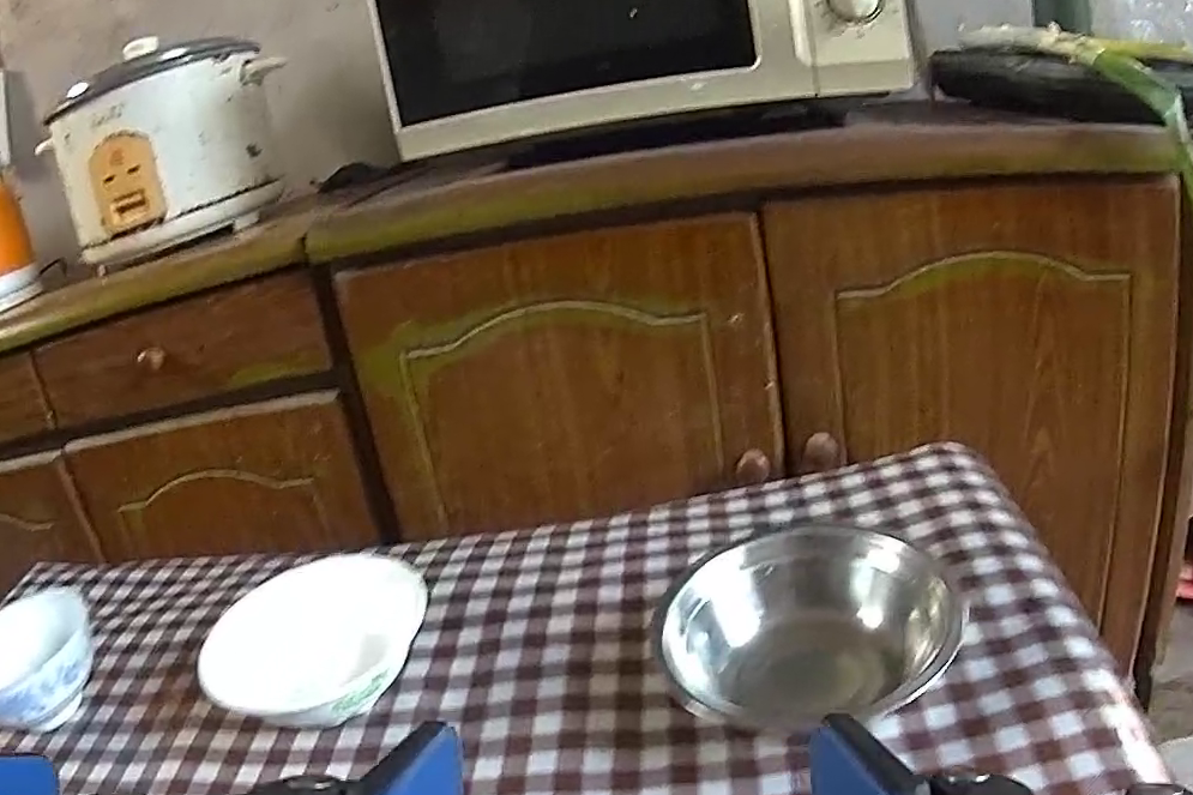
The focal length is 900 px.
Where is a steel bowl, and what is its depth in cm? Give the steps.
Pixel: (805, 625)
Opposite edges: (660, 656), (961, 598)
Apparent size = √((961 - 660)² + (656 - 598)²) = 307 px
True size ≈ 16.4 cm
Distance from the camera = focal length × true size / apparent size = 900 × 16.4 / 307 = 48.1 cm
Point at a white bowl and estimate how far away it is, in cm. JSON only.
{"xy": [312, 646], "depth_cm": 56.0}
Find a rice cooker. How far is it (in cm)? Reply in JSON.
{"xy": [164, 143], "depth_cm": 79.4}
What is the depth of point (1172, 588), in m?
0.82
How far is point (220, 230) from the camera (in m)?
0.89
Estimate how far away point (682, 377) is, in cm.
73.8
